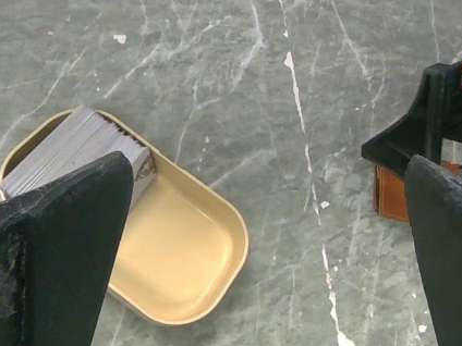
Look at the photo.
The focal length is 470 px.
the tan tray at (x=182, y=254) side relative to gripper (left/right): Left.
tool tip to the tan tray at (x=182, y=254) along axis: 70 millimetres.
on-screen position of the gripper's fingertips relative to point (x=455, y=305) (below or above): Above.
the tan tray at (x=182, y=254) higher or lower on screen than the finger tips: Lower.
